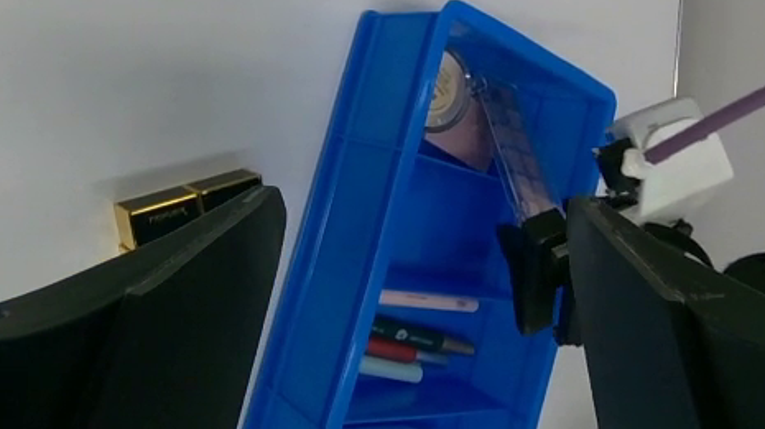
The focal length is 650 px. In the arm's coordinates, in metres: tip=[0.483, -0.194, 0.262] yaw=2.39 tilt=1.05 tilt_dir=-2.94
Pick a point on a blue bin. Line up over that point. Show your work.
Blue bin: pixel (372, 183)
Spot straight below the gripper: (92, 131)
Gap right in the image ≈ 0.124 m
Gap up in the image ≈ -0.032 m
Image right, in the arm's axes = (cos(yaw), sin(yaw)) = (cos(2.39), sin(2.39)) = (-0.731, 0.683)
Image up, in the arm's axes = (-sin(yaw), cos(yaw)) = (-0.683, -0.731)
Move = gap right · image right + gap up · image up = 0.124 · (-0.731, 0.683) + (-0.032) · (-0.683, -0.731) = (-0.069, 0.108) m
New position = tip + move = (0.483, -0.194) + (-0.069, 0.108) = (0.414, -0.086) m
Distance to move = √((-0.069)² + 0.108²) = 0.128 m
Already lined up (within 0.02 m)? 0.128 ≥ 0.02, so no
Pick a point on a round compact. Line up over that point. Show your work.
Round compact: pixel (449, 106)
Spot straight below the gripper: (92, 131)
Gap right in the image ≈ 0.210 m
Gap up in the image ≈ 0.008 m
Image right, in the arm's axes = (cos(yaw), sin(yaw)) = (cos(2.39), sin(2.39)) = (-0.731, 0.683)
Image up, in the arm's axes = (-sin(yaw), cos(yaw)) = (-0.683, -0.731)
Move = gap right · image right + gap up · image up = 0.210 · (-0.731, 0.683) + 0.008 · (-0.683, -0.731) = (-0.159, 0.138) m
New position = tip + move = (0.483, -0.194) + (-0.159, 0.138) = (0.324, -0.056) m
Distance to move = √((-0.159)² + 0.138²) = 0.211 m
Already lined up (within 0.02 m)? 0.211 ≥ 0.02, so no
